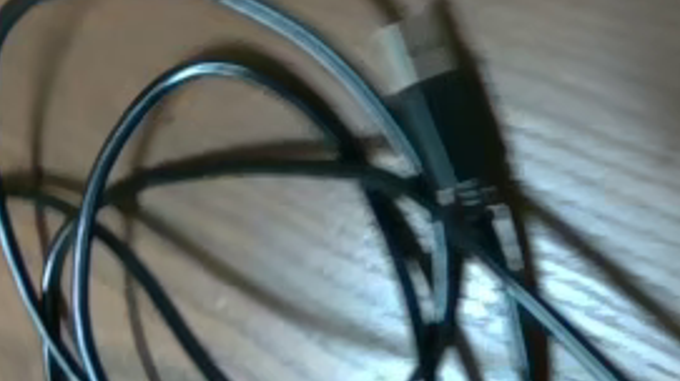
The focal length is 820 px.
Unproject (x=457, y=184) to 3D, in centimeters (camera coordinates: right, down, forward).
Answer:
(2.3, -0.1, 15.7)

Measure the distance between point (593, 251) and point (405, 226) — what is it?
1.59 inches

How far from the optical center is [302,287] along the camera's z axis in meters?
0.194

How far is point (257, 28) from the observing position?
0.187 m

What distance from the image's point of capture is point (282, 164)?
18.8cm

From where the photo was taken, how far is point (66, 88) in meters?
0.218

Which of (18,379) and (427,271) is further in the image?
(18,379)

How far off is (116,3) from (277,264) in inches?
2.97

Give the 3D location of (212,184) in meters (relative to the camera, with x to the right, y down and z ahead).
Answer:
(-0.031, -0.001, 0.201)

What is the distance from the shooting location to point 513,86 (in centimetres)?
16.1

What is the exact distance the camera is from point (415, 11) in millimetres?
168

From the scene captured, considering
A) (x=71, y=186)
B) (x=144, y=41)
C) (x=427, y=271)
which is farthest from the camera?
(x=71, y=186)

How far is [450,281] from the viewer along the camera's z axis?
171mm

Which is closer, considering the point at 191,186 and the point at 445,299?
the point at 445,299

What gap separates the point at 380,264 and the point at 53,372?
0.117 m

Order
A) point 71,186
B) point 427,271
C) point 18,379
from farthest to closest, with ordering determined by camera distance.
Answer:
point 18,379
point 71,186
point 427,271

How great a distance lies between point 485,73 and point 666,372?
0.226 feet

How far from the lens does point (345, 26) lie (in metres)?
0.176

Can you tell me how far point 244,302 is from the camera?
0.204 meters

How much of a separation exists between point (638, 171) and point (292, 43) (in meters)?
0.079

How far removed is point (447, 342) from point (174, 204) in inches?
3.09

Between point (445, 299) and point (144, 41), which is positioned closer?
point (445, 299)

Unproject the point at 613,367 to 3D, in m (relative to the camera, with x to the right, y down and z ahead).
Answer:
(0.055, 0.036, 0.160)
